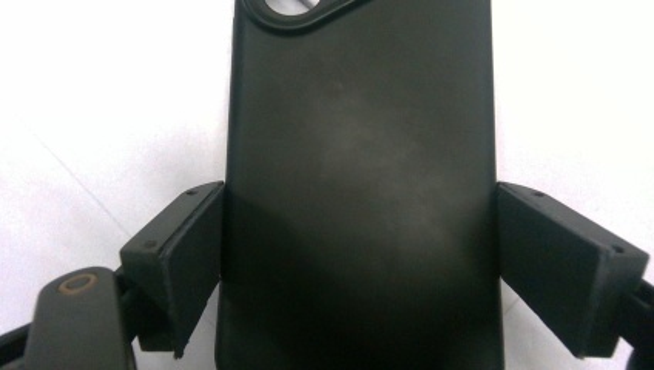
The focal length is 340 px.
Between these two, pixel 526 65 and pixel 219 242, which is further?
pixel 526 65

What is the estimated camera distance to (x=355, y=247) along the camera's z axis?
81 millimetres

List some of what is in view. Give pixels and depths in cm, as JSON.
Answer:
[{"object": "black phone case", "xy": [363, 178], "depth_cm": 8.2}]

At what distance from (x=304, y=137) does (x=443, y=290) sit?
0.163 ft

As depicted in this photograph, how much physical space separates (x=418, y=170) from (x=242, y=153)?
4.4 cm

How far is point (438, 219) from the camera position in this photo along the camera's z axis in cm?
8.1

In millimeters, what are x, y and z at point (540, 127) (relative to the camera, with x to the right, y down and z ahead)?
(67, -18, 104)

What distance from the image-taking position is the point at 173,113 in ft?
0.349

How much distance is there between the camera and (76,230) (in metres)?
0.103

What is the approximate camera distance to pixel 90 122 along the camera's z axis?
10.6 centimetres

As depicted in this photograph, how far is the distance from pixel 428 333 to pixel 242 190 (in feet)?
0.184

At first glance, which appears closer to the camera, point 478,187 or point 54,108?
point 478,187

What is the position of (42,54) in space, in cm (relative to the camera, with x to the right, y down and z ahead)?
(-9.3, -4.2, 10.9)

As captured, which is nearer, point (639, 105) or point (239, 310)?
point (239, 310)

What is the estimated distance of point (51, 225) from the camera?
0.103m

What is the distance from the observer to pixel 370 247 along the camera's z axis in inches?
3.17

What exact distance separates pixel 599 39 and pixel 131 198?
0.157 m

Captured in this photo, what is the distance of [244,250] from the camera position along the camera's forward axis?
8.2cm
